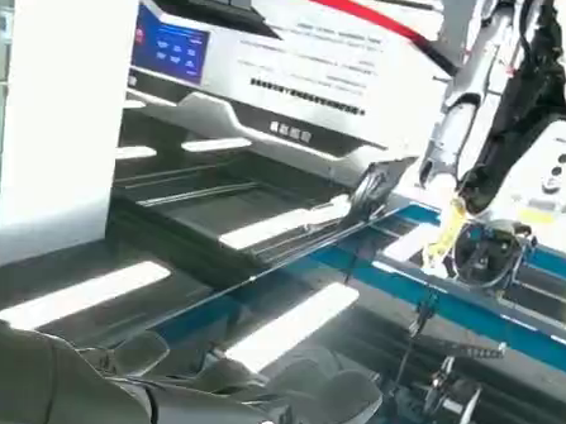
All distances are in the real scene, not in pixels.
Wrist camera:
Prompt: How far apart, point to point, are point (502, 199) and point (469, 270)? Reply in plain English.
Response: I get 0.37 m.

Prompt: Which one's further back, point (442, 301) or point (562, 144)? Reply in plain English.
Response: Point (442, 301), by depth.

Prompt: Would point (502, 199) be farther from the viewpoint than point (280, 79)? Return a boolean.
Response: false

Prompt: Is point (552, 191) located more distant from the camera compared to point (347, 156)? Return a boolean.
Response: false

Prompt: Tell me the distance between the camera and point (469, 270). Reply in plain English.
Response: It's about 2.08 m away.

